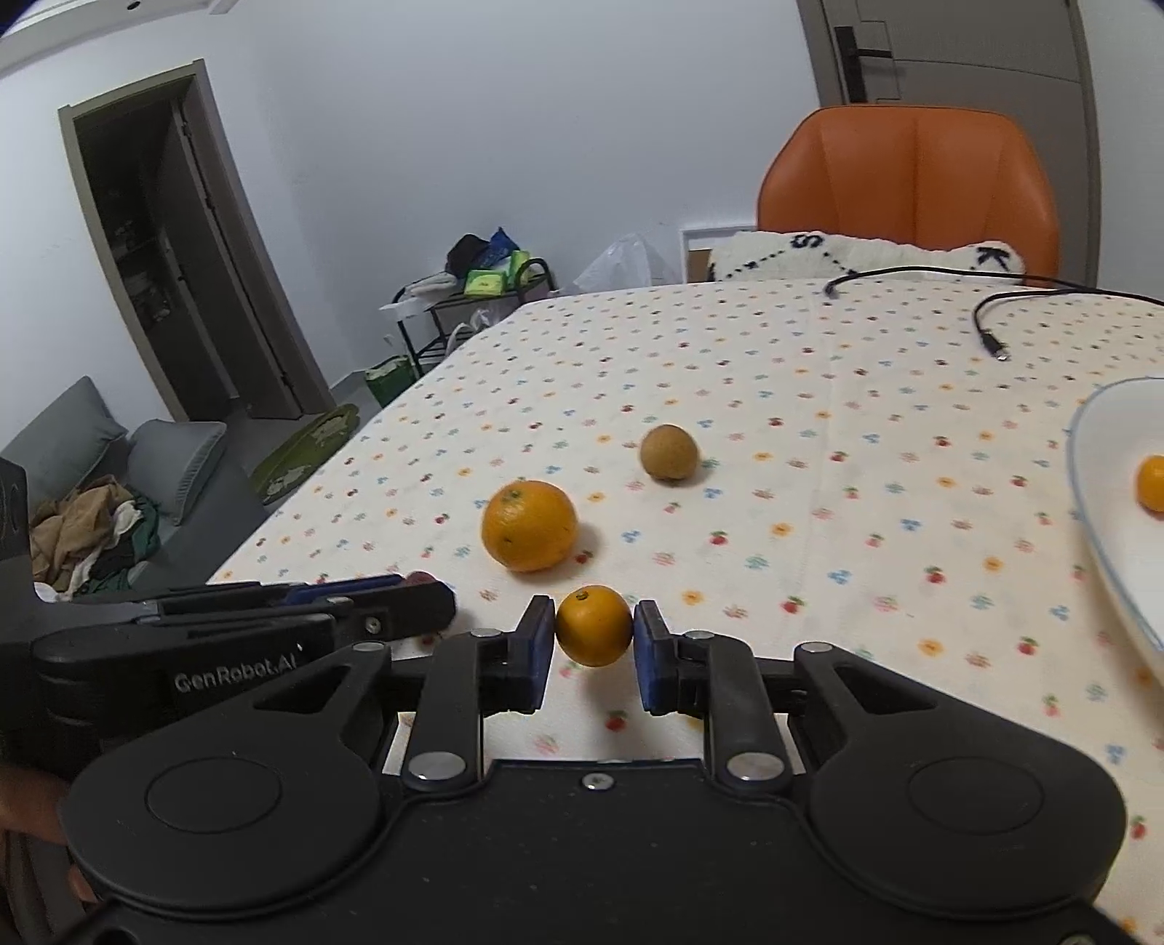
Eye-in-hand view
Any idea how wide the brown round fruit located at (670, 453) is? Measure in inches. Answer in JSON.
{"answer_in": 1.1}
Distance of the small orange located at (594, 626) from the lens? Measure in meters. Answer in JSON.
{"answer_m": 0.129}
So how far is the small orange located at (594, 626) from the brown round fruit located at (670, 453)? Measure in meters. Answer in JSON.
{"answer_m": 0.129}
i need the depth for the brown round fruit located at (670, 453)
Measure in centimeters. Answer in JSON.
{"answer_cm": 24.4}
